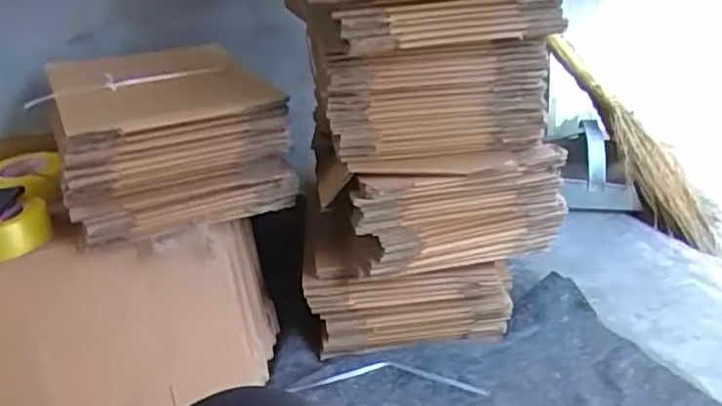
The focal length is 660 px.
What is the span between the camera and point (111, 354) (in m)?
0.944

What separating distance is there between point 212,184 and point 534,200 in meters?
0.460

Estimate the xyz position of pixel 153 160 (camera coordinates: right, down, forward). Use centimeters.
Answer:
(-27.8, -5.7, 89.2)

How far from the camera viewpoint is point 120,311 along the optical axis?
0.941 m

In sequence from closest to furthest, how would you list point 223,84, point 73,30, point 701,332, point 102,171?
point 102,171, point 223,84, point 701,332, point 73,30

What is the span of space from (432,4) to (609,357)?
1.976 feet

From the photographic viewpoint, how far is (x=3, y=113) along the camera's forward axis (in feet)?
3.991

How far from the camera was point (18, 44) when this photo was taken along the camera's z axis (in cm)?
124.6

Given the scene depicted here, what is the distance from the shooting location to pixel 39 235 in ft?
3.193

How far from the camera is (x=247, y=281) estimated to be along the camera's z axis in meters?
1.062

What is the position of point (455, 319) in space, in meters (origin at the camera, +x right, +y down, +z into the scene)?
(0.151, 0.187, 1.066)

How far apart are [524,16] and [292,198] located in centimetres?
42.2

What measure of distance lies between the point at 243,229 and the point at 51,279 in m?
0.287

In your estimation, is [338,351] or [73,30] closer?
[338,351]

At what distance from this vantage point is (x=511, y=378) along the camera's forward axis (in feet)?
3.333

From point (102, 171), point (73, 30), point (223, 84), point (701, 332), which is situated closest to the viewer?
point (102, 171)

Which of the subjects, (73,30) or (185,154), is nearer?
(185,154)

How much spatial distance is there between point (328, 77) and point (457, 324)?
45.7 centimetres

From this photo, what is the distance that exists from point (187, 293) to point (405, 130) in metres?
0.387

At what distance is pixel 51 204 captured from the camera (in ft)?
3.298

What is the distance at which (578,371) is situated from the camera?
1026mm

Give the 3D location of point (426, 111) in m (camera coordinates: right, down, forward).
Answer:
(0.089, -0.124, 0.901)
